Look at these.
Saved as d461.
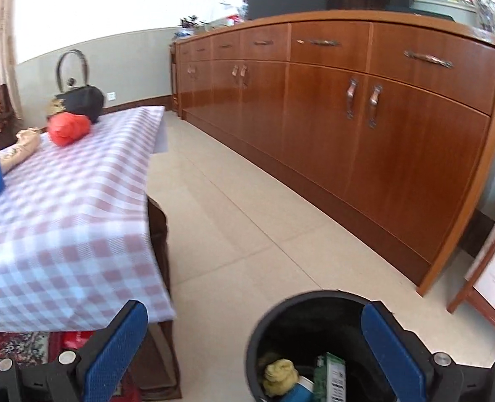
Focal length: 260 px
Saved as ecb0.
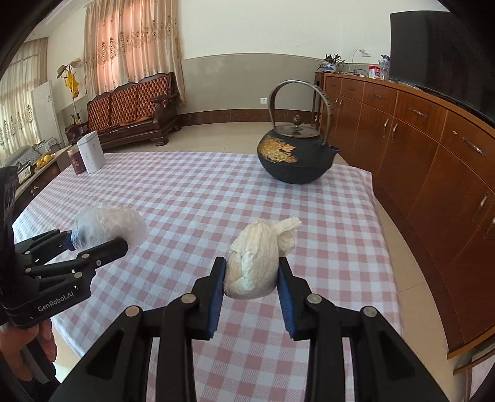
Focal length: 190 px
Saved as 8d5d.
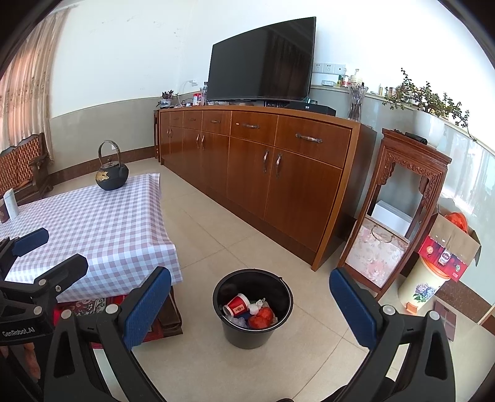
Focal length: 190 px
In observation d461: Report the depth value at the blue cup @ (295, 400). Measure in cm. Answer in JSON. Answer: {"answer_cm": 35.7}
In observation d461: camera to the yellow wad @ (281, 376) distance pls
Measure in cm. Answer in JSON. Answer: {"answer_cm": 38.4}
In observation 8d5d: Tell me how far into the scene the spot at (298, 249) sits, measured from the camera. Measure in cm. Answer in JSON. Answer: {"answer_cm": 101.6}
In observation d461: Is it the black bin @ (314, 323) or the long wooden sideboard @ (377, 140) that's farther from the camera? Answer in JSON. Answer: {"answer": "long wooden sideboard"}
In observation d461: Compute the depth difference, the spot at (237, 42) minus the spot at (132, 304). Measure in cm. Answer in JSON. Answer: {"answer_cm": 106.8}
